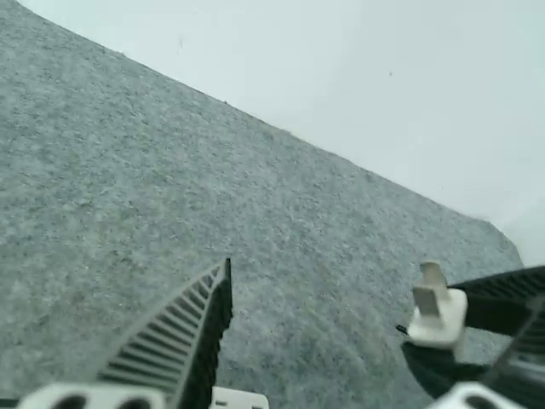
<question>Looking at this photo, what's the depth of the white two-prong plug at x=439, y=310?</question>
<answer>Looks like 12.5 centimeters.</answer>
<question>Check whether the distance from the camera to the spot at x=479, y=310 is below 20 centimeters. Answer yes or no.</question>
<answer>Yes</answer>
<question>What's the distance from my viewpoint to the spot at x=266, y=140?</question>
<answer>It's 46.3 centimeters away.</answer>
<question>Could you estimate how much farther the spot at x=147, y=54 is from the camera than the spot at x=197, y=166?</question>
<answer>6.6 centimeters.</answer>
<question>What's the range from the camera to the spot at x=318, y=358?</question>
<answer>That's 27.4 centimeters.</answer>
<question>How far back from the lens is the spot at x=246, y=204?</question>
<answer>The spot at x=246, y=204 sits about 35.3 centimeters away.</answer>
<question>How far away does the spot at x=524, y=281 sit from the point where this was shot?</question>
<answer>Roughly 13.7 centimeters.</answer>
<question>The white two-prong plug at x=439, y=310 to the spot at x=318, y=358, how far?</question>
<answer>16.8 centimeters</answer>
